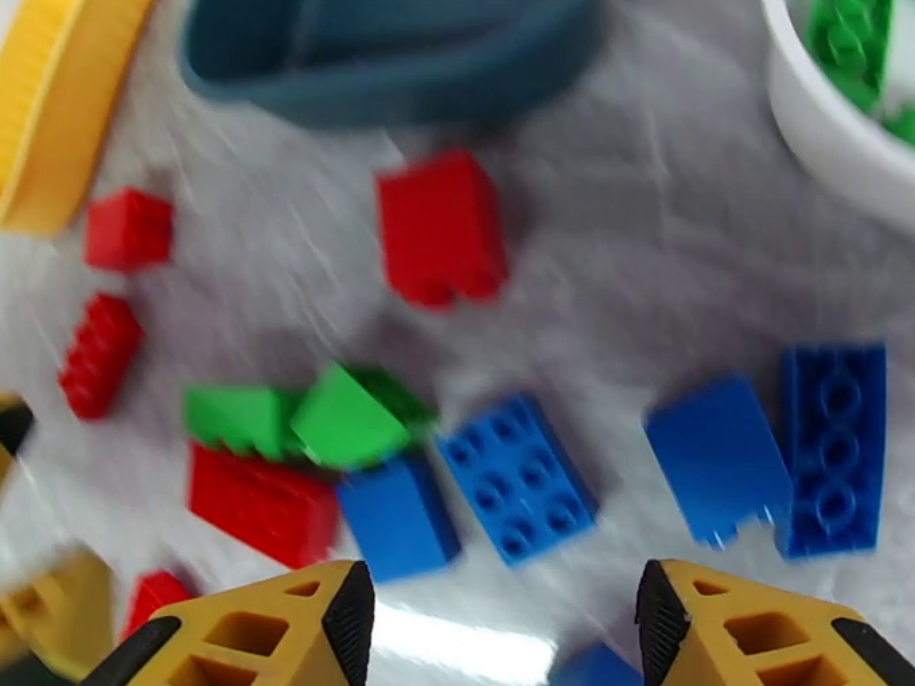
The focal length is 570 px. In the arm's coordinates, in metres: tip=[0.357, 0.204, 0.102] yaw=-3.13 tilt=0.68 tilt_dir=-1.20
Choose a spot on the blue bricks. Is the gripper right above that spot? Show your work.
Blue bricks: pixel (520, 475)
Going straight down, the gripper lands at: (575, 507)
Gap right in the image ≈ -0.017 m
Gap up in the image ≈ 0.009 m
Image right, in the arm's axes = (cos(yaw), sin(yaw)) = (cos(-3.13), sin(-3.13)) = (-1.000, -0.012)
Image up, in the arm's axes = (-sin(yaw), cos(yaw)) = (0.012, -1.000)
Move = gap right × image right + gap up × image up = -0.017 × (-1.000, -0.012) + 0.009 × (0.012, -1.000) = (0.017, -0.009) m
New position = tip + move = (0.357, 0.204) + (0.017, -0.009) = (0.374, 0.195) m
Distance to move = √(0.017² + (-0.009)²) = 0.019 m
Lined up (within 0.02 m)? 0.019 < 0.02, so yes
